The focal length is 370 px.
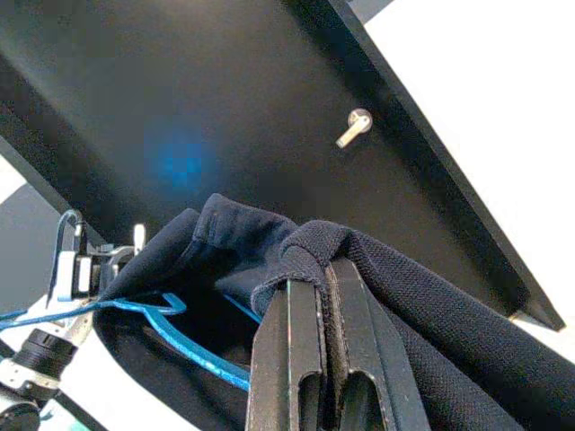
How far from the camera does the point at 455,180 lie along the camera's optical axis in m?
0.902

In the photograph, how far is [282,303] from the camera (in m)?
0.081

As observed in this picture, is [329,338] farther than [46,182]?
No

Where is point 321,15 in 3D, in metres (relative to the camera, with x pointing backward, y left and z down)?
(-0.881, -0.079, -0.477)

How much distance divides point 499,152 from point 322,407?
3.353 ft

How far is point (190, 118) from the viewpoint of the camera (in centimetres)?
93.3

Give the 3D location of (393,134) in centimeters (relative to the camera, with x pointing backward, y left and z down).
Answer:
(-95.6, -27.7, -20.0)

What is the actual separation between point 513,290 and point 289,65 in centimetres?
87.0

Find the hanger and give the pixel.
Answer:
[181, 338]

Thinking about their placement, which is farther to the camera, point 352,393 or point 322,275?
point 322,275

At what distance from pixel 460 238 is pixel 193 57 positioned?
34.36 inches

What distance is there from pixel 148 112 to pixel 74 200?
30.1 centimetres

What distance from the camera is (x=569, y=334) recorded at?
3.086 ft

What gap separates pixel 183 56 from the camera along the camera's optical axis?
910mm

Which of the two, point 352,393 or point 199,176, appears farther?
point 199,176

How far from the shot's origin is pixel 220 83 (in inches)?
36.40

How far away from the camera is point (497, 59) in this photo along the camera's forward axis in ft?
2.943

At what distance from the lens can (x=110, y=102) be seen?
0.916m
